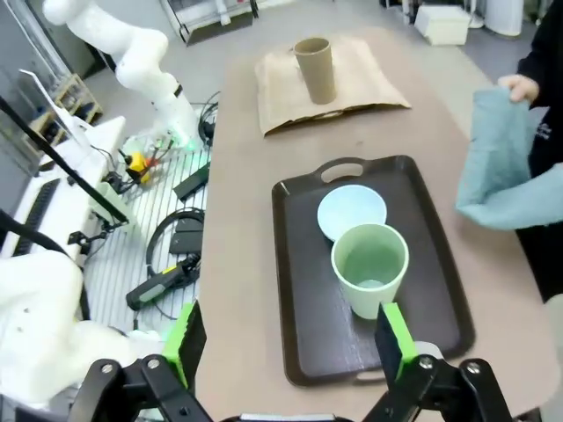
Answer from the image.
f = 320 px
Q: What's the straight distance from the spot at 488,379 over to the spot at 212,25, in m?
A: 4.733 m.
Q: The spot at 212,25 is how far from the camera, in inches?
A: 149.4 in.
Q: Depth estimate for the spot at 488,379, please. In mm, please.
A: 74 mm.
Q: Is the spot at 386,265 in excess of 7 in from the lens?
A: Yes.
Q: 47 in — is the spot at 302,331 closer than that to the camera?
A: Yes.
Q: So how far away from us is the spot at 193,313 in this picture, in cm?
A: 12.5 cm.
